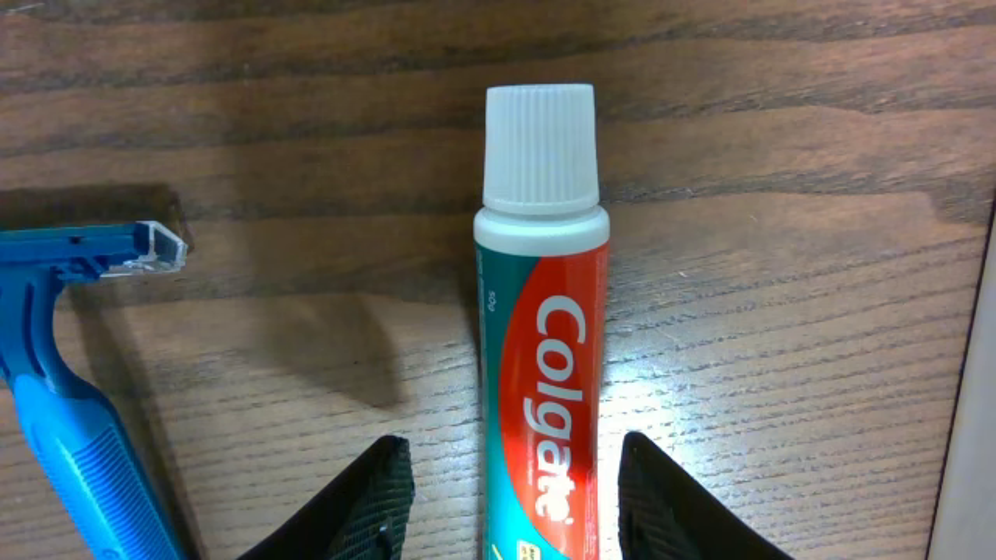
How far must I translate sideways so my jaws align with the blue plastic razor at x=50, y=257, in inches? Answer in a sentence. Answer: The horizontal offset in the image from the tool tip to the blue plastic razor at x=50, y=257 is 2.8 in left.
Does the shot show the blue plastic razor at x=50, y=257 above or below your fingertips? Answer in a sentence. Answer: In the shot, the blue plastic razor at x=50, y=257 is above the fingertips.
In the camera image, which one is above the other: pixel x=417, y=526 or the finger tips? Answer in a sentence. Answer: In the camera image, the finger tips are above pixel x=417, y=526.
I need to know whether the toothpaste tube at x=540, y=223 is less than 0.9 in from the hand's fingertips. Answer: no
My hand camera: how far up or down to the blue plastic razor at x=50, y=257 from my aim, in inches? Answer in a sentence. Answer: Aligning the fingers with the blue plastic razor at x=50, y=257, as seen in the wrist camera, takes a vertical move of 1.6 in up.
